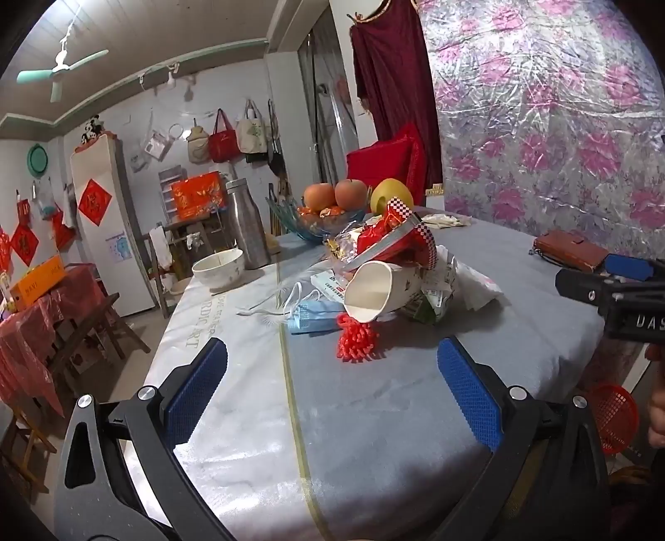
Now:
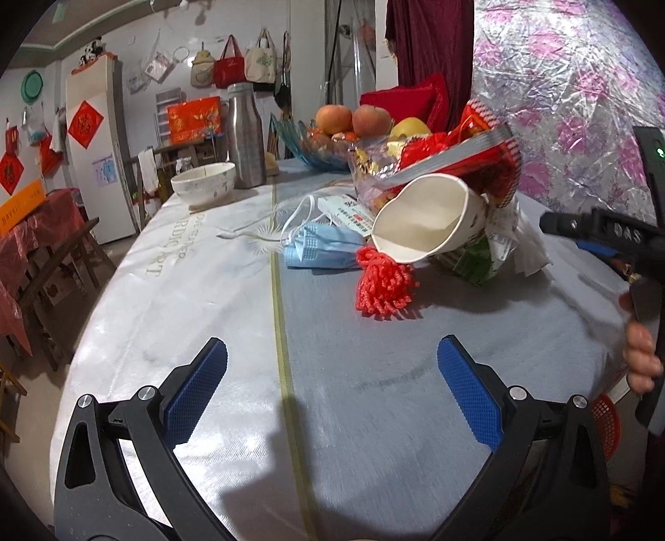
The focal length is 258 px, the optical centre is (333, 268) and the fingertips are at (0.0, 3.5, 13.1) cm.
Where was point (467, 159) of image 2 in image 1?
[392, 246]
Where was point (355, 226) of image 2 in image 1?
[337, 296]
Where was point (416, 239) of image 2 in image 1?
[377, 302]
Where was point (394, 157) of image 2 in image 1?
[354, 243]
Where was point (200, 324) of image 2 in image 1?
[232, 381]
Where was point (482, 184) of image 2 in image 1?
[412, 257]
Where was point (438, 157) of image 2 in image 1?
[377, 245]
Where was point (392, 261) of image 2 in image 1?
[357, 322]
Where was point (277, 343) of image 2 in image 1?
[286, 384]
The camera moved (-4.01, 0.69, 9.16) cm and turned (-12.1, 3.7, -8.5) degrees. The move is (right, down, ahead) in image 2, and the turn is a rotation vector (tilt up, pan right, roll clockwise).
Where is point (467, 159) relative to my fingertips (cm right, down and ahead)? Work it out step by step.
Match in image 1: (392, 246)
Lens distortion: too large to triangulate
Estimated depth ≈ 13.6 cm
Right of the camera ≈ 8.5 cm
Down from the camera ≈ -6.8 cm
Offset = (right, down, depth) − fingertips = (8.5, -6.8, 13.6) − (0.0, 3.5, 13.1) = (8.5, -10.3, 0.5) cm
Between the fingers? no
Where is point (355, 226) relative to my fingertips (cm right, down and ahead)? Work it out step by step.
Match in image 1: (337, 296)
Lens distortion: small
Without the rotation = (337, 296) rotated by (12.1, -3.7, 8.5) degrees = (320, 241)
Shift in x = 320 − 355 = -35 px
Pixels from centre = 320 − 333 = -13 px
Depth = (focal length × move right − pixels from centre × move ahead) ÷ shift = (258 × (-4.01) − (-13) × 9.16) ÷ (-35) = (-1034.58 − (-119.08)) ÷ (-35) = -915.5 ÷ (-35) = 26.2 cm
Right of the camera = (x − centre x) × depth ÷ focal length = (355 − 333) × 26.2 ÷ 258 = 2.2 cm
Down from the camera = (y − centre y) × depth ÷ focal length = (226 − 268) × 26.2 ÷ 258 = -4.3 cm
Offset = (right, down, depth) − fingertips = (2.2, -4.3, 26.2) − (0.0, 3.5, 13.1) = (2.2, -7.8, 13.1) cm
Between the fingers? no
